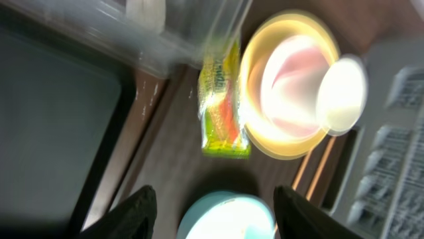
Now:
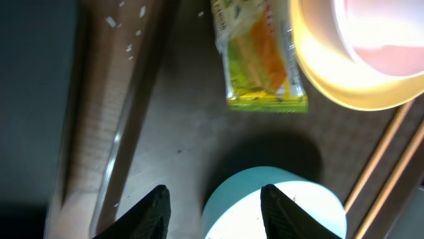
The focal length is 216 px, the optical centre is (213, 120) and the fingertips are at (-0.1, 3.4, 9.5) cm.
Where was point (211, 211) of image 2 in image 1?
[184, 225]
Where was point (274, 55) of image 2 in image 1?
[231, 122]
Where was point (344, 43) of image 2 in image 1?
[268, 117]
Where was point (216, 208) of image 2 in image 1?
[189, 220]
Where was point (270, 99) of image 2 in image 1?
[227, 150]
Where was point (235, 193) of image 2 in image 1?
[202, 209]
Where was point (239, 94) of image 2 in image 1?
[209, 146]
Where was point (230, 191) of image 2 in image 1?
[199, 208]
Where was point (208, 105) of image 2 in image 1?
[189, 151]
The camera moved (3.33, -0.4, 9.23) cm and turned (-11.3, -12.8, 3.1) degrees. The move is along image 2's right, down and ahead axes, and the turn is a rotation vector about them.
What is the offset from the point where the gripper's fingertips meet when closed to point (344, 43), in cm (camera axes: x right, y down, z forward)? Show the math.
Match in image 1: (268, 117)
Lens distortion: small, but there's too little parallax to triangulate reliably
Estimated depth ≈ 12.1 cm
Right of the camera = (x - centre x) · depth / focal length = (344 - 213) · 12.1 / 216 = 7.3 cm
Down from the camera = (y - centre y) · depth / focal length = (43 - 120) · 12.1 / 216 = -4.3 cm
Offset = (right, down, depth) - fingertips = (7.3, -4.3, 12.1) - (-0.1, 3.4, 9.5) = (7.4, -7.7, 2.6) cm
Would the fingertips close on that exact spot? no
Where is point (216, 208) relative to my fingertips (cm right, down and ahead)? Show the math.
Match in image 1: (189, 220)
Lens distortion: small
Corrected for the turn = (189, 220) rotated by (11.3, 12.8, -3.1) degrees = (242, 172)
Parallax in y = 172 - 208 = -36 px
Pixels from centre = 172 - 120 = 52 px
Depth = (focal length · move down - pixels from centre · move ahead) / parallax = (216 · (-0.4) - 52 · 9.23) / (-36) = (-86.4 - 479.96) / (-36) = -566.36 / (-36) = 15.7 cm
Right of the camera = (x - centre x) · depth / focal length = (216 - 213) · 15.7 / 216 = 0.2 cm
Down from the camera = (y - centre y) · depth / focal length = (208 - 120) · 15.7 / 216 = 6.4 cm
Offset = (right, down, depth) - fingertips = (0.2, 6.4, 15.7) - (-0.1, 3.4, 9.5) = (0.3, 3.0, 6.2) cm
Would the fingertips close on that exact spot? no
